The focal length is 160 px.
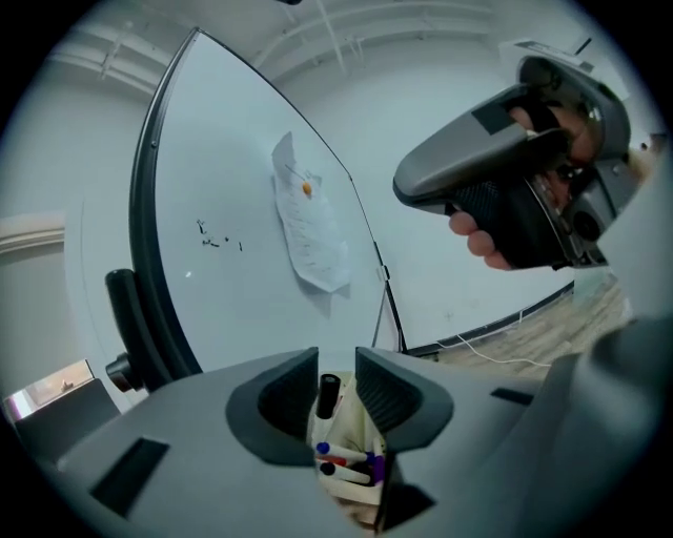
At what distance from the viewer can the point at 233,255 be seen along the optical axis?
0.452 feet

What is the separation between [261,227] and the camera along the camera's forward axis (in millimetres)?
181

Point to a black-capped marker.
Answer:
[328, 393]

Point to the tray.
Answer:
[363,426]

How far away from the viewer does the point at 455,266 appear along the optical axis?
3.678ft

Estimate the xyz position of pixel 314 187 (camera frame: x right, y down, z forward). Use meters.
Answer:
(-0.055, -0.203, 0.365)

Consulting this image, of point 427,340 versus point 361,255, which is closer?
point 361,255

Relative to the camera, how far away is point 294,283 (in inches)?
8.38

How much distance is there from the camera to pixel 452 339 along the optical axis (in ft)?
3.959

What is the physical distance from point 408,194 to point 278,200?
200mm

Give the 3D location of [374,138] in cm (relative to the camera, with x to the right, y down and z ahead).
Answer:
(31.7, -110.6, 109.1)

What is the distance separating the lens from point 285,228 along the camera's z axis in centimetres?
22.1

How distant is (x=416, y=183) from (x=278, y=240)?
0.177 metres

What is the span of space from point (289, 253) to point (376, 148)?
137.6 cm

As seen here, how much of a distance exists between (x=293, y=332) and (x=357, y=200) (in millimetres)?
1061

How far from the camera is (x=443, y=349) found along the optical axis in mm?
1240

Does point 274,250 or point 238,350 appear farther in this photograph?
point 274,250

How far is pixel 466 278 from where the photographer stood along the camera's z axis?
1116 mm
